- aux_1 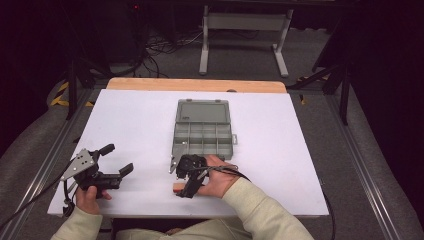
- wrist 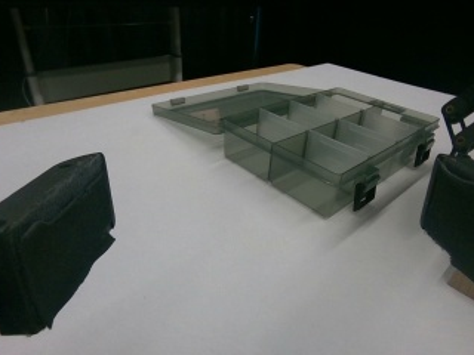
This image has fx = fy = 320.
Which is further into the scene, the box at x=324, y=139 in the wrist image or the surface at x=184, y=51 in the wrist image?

the surface at x=184, y=51 in the wrist image

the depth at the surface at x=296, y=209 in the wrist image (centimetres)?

26 centimetres

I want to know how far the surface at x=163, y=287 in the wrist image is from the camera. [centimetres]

19 centimetres

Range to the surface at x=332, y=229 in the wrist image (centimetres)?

24 centimetres

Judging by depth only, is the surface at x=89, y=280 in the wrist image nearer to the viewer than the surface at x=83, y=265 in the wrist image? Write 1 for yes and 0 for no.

0

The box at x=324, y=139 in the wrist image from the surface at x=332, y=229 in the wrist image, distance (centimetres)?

8 centimetres

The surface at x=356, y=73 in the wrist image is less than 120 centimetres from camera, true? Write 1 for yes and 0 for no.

1

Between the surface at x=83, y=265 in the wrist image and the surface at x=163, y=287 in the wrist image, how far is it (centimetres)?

12 centimetres

